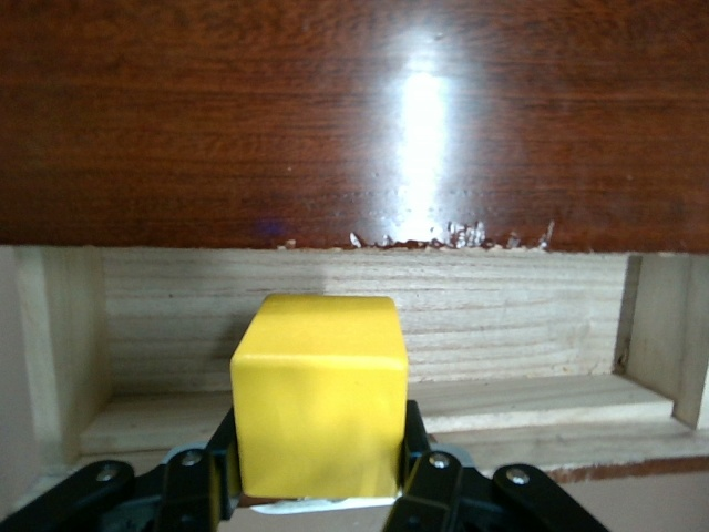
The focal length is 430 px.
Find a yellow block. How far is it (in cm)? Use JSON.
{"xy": [318, 362], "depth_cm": 12.0}
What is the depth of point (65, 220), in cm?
12.7
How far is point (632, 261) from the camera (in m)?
0.25
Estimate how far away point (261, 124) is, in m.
0.13
